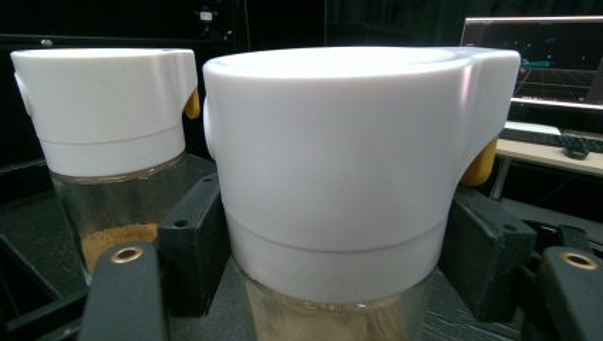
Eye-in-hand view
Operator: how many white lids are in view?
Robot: There are two white lids.
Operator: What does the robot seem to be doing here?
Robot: It seems to be grasping or about to grasp the nearer white-lidded jar.
Operator: What is the true 3D distance from the monitor seen at (534, 58) to pixel (34, 87), in feet? Round it. Format: JSON
Robot: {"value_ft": 9}
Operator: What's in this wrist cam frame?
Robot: Two clear containers with white lids and brown contents stand on a dark surface, the nearer one between black gripper fingers, with a screen and keyboard on a desk at the right.
Operator: Which of pixel (27, 70) and pixel (546, 152) is the camera farther from? Format: JSON
Robot: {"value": "pixel (546, 152)"}
